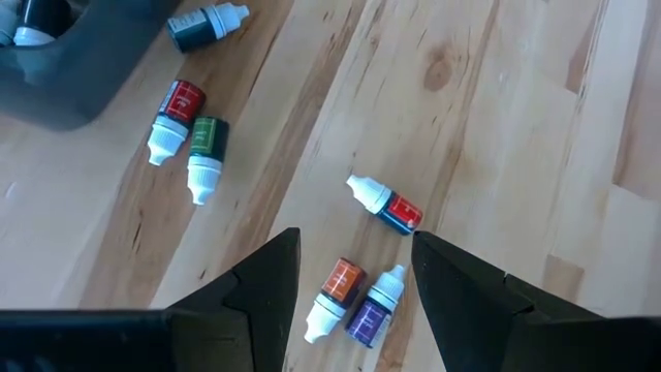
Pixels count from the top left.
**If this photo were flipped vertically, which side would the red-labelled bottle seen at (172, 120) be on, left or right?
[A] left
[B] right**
A

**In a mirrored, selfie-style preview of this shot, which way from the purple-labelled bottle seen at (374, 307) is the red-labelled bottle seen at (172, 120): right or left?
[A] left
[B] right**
B

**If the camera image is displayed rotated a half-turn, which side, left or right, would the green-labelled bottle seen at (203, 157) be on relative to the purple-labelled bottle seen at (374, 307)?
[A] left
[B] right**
B

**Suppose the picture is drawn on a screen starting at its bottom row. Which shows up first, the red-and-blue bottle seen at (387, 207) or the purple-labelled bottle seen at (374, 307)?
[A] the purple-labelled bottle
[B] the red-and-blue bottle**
A

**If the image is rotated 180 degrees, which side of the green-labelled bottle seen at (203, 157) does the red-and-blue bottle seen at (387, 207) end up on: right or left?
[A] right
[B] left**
B

